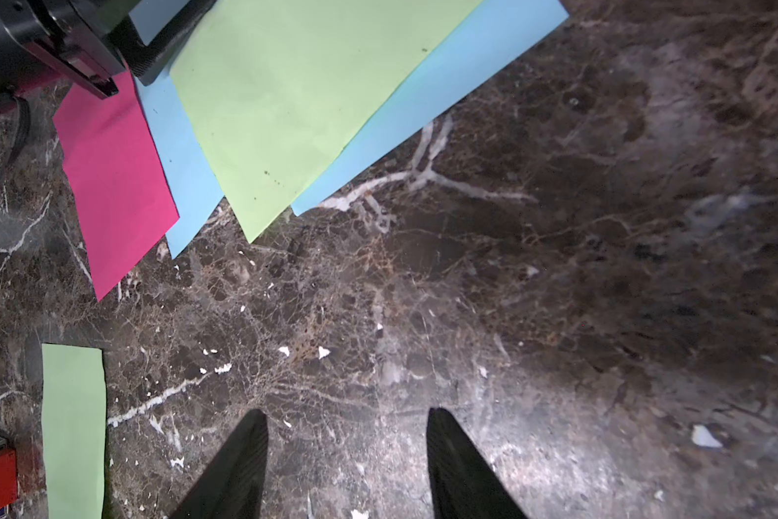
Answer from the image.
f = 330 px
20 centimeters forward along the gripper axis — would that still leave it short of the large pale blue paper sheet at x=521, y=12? nope
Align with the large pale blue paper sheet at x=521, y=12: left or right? right
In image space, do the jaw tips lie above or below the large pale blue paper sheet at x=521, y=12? below
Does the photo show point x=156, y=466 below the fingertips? yep
